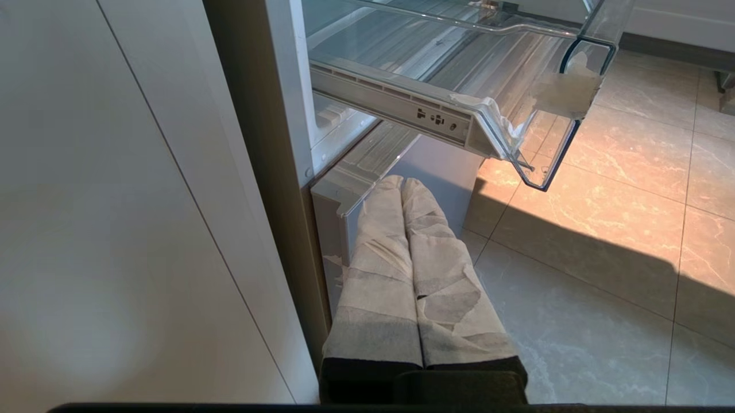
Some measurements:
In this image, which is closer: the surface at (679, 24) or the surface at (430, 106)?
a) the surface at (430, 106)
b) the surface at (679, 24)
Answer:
a)
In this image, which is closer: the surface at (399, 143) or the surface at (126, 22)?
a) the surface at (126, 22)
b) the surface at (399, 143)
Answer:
a)
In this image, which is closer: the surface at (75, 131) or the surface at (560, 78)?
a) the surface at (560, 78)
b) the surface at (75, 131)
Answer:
b)
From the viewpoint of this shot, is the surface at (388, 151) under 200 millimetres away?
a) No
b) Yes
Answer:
a)
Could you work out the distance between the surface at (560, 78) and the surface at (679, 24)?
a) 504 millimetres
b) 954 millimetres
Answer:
a)
